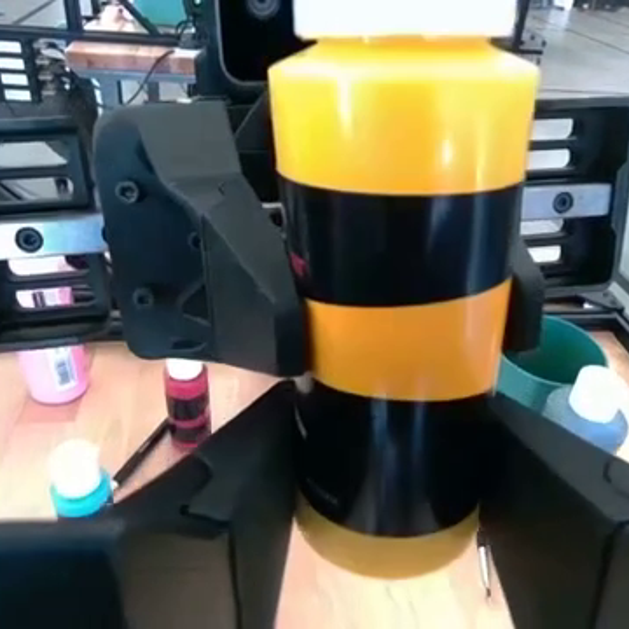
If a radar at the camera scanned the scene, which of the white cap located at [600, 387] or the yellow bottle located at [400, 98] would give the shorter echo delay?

the yellow bottle

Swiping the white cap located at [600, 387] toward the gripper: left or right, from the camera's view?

left

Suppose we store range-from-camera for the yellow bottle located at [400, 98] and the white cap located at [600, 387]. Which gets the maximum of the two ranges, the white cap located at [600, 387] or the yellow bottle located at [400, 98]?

the white cap

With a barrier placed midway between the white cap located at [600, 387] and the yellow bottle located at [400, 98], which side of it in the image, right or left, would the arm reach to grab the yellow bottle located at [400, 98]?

left

